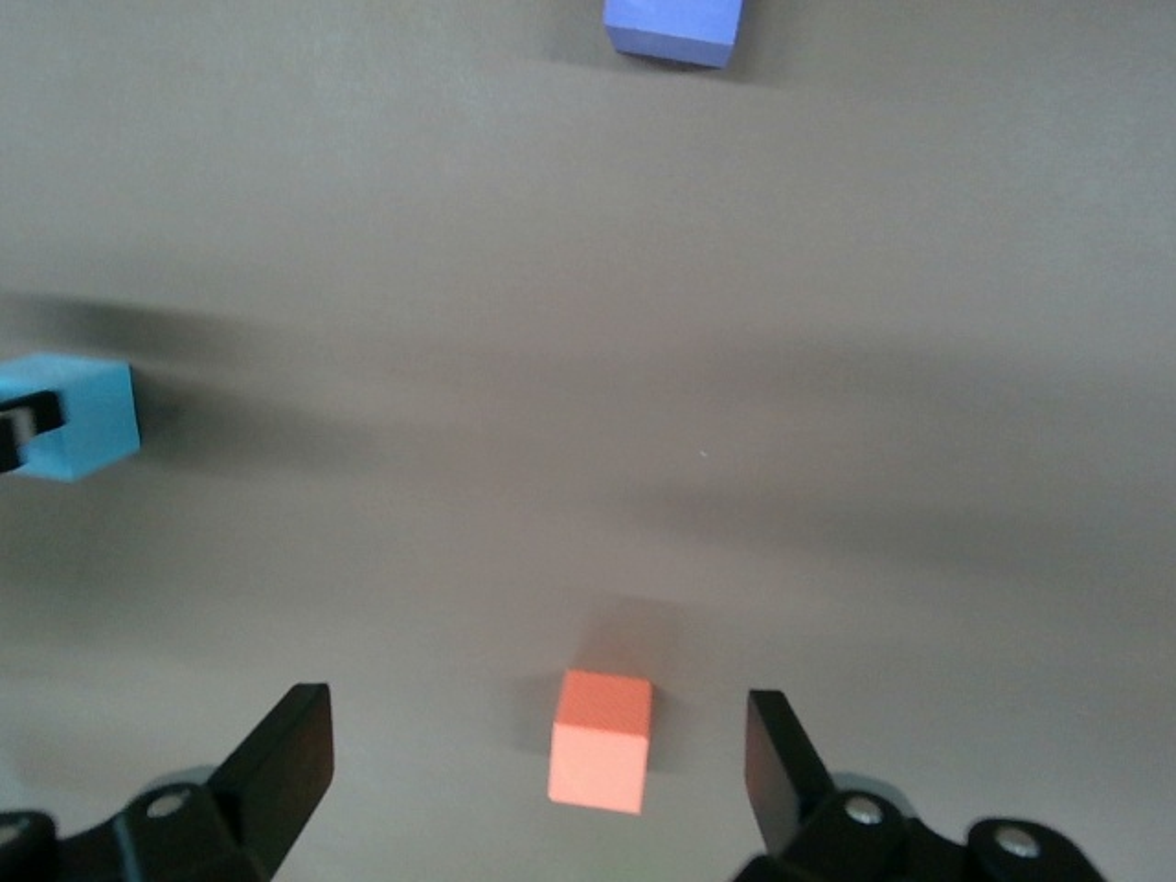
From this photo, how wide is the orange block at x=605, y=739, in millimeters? 64
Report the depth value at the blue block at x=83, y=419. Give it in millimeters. 431
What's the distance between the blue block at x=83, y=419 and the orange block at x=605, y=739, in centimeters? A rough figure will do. 38
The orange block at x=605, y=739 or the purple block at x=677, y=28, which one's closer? purple block
